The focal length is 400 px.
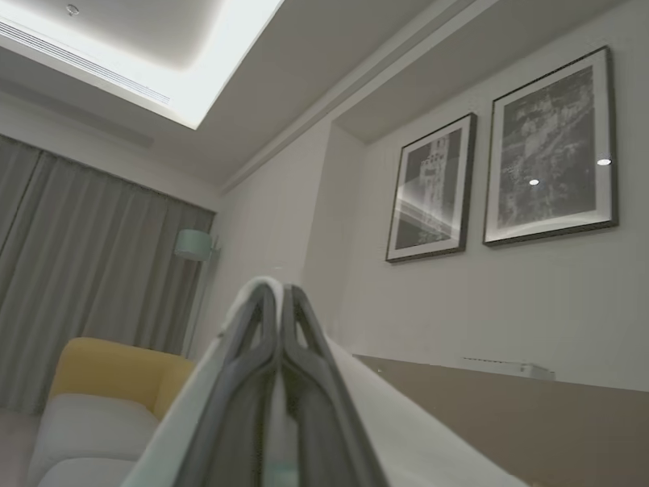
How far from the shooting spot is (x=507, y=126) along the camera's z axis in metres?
1.616

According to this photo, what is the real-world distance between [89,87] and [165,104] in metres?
0.559

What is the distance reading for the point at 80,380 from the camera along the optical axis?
2.314 meters

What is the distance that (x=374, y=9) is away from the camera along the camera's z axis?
6.238ft

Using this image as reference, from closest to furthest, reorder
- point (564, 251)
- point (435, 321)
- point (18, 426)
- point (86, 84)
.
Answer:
point (564, 251)
point (435, 321)
point (18, 426)
point (86, 84)

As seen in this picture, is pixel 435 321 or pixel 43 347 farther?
pixel 43 347

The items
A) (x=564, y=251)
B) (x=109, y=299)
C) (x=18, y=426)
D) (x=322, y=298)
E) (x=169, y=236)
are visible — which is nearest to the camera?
(x=564, y=251)

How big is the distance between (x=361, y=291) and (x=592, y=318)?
1012 millimetres

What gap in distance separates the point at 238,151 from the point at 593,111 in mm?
2423

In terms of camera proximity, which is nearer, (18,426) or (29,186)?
(18,426)

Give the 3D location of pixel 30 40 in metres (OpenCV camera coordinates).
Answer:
(-1.841, -1.288, 2.289)

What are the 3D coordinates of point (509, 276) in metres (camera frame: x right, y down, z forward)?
(0.623, 0.117, 1.412)

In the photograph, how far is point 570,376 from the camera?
115.2cm

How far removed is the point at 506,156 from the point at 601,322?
0.691 m

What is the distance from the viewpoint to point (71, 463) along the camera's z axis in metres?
1.102

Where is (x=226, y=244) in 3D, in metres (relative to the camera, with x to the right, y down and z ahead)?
(-0.805, 0.010, 3.198)

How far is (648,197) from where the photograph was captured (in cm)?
116.7

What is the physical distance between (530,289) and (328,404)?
1.436 meters

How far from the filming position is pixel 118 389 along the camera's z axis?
2.338 m

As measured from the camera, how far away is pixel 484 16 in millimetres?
1593

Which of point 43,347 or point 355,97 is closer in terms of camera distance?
point 355,97

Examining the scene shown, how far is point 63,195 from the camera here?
119.18 inches

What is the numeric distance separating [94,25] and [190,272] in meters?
2.044
